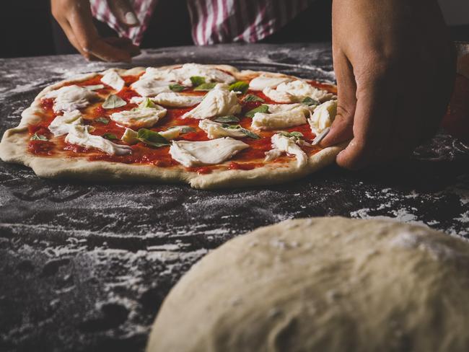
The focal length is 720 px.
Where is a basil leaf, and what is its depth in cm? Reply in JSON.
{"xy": [151, 138], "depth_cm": 62.7}
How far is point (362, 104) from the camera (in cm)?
52.3
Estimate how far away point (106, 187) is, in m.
0.575
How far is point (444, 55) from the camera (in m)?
0.528
